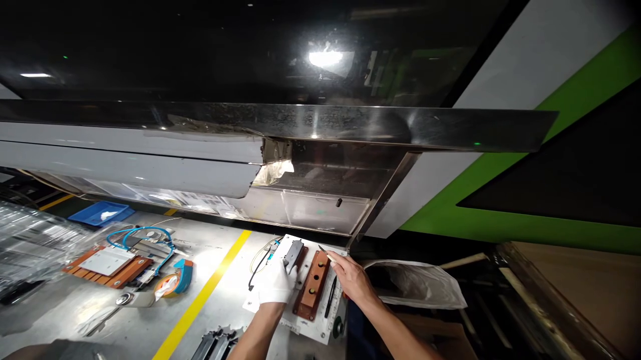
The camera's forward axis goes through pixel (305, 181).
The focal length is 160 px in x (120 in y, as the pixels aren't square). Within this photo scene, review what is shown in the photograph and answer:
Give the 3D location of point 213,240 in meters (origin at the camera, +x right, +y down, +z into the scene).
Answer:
(-0.495, 0.421, 0.853)

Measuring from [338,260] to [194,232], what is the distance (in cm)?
86.4

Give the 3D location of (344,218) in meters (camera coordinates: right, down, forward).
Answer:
(0.143, 0.172, 0.562)

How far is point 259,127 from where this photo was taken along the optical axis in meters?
0.16

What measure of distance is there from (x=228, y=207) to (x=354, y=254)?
4.738ft

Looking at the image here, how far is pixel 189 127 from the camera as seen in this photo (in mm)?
166

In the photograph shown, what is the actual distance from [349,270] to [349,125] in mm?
426

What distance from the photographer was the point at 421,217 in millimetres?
690

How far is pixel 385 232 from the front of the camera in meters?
0.65

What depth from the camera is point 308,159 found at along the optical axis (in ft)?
3.00

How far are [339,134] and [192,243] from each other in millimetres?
1064

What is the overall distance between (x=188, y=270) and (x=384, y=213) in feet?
2.95

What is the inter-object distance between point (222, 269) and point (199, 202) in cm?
43.5

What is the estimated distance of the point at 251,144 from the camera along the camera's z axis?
0.14 m

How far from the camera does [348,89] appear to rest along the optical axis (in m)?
1.19

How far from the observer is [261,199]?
549 mm

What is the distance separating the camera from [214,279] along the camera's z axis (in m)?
0.71

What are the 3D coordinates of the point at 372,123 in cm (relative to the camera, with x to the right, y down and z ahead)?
(5.8, -6.7, 13.6)
